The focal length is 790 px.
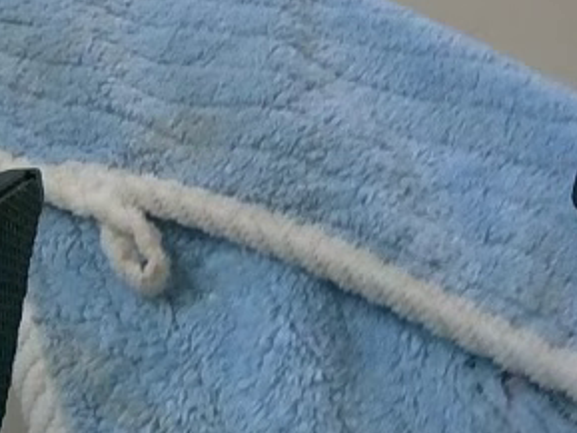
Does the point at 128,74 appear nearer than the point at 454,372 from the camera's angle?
No

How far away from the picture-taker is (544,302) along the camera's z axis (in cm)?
16.6

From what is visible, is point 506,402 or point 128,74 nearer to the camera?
point 506,402

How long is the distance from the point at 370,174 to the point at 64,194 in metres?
0.072

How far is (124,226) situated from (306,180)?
0.141 ft

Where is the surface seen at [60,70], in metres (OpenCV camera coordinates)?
(-0.063, -0.040, 0.210)

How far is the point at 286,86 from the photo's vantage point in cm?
20.2

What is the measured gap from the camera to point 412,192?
182mm

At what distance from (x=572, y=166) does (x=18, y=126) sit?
0.445 feet

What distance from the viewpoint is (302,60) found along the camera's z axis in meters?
0.207

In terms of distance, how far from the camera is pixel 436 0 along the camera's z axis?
0.224 m

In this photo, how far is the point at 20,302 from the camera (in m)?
0.095

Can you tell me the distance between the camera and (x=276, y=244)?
175 millimetres

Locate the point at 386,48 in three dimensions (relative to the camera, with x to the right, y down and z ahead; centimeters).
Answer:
(2.6, -4.4, 20.6)

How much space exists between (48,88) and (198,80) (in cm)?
4.1

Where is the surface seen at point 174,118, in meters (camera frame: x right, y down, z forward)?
(-0.029, -0.025, 0.198)

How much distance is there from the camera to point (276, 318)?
17.0 centimetres

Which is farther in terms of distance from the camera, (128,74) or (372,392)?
(128,74)

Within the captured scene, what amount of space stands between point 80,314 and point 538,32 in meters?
0.140

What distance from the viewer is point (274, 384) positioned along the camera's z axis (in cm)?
16.2

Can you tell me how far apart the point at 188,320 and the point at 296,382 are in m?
0.028
